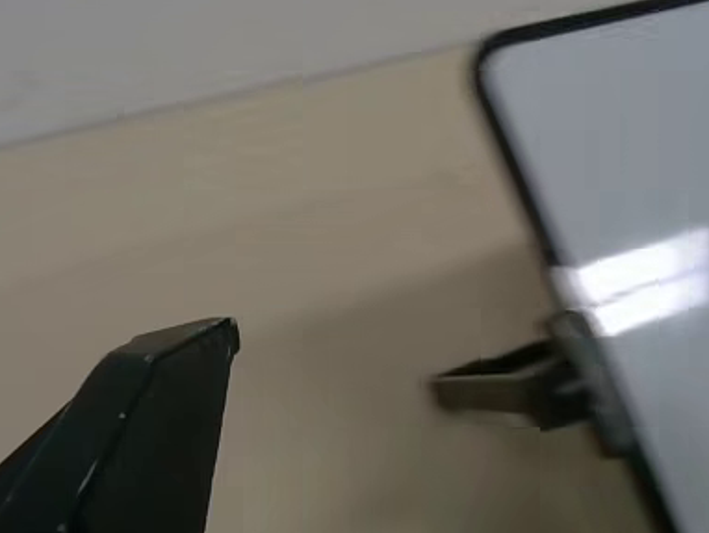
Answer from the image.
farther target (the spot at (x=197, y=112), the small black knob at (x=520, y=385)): spot at (x=197, y=112)
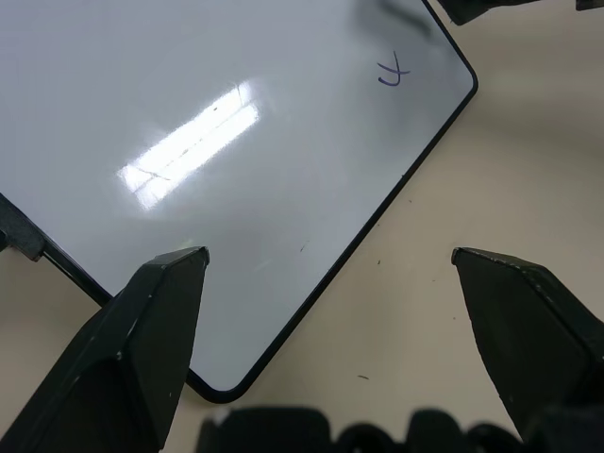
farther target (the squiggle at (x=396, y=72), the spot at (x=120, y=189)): squiggle at (x=396, y=72)
